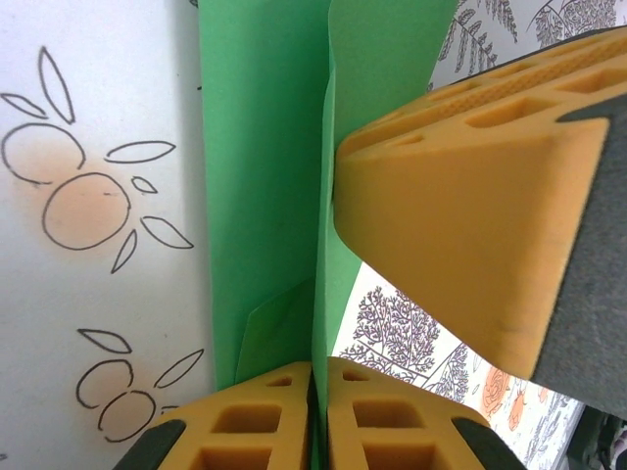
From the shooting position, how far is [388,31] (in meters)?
0.092

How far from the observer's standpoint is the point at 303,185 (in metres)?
0.086

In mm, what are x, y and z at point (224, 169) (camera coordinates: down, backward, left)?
(-12, -73, 16)

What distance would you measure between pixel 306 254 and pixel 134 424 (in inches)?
1.88

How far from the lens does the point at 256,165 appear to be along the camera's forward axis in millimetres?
78

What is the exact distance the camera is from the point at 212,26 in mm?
67

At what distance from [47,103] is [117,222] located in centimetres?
2.0

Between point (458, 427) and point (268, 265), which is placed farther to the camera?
point (268, 265)

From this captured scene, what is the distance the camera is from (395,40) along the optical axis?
0.093m

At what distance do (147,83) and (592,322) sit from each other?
7.3 cm

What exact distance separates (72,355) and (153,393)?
1.6 centimetres

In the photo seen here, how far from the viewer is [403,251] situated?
6.2cm

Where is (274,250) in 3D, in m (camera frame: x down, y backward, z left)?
(0.003, -0.084, 0.007)

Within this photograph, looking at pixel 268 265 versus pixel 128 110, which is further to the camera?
pixel 268 265

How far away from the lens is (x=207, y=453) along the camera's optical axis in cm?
5.8

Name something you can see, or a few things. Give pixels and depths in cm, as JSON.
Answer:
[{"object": "paper", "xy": [260, 176], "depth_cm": 7.9}]

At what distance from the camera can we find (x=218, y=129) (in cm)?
7.1

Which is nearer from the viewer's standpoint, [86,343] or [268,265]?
[86,343]
